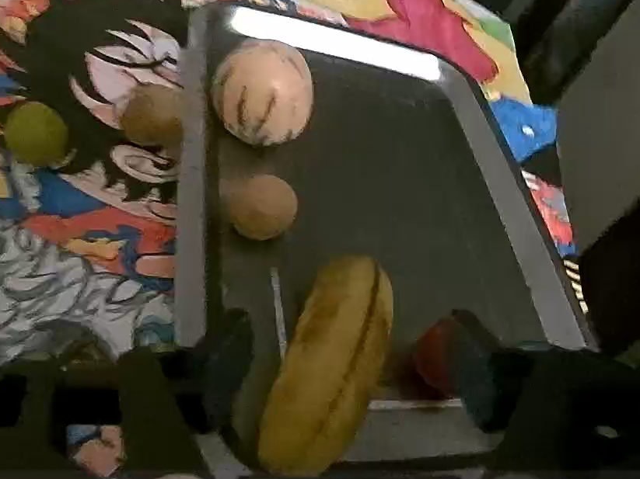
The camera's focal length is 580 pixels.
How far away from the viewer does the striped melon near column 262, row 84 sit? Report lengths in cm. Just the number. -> 26.2
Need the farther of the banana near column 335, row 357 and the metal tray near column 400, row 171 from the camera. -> metal tray
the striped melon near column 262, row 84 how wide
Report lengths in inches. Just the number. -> 1.9
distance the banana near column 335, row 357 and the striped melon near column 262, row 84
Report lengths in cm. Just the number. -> 13.9
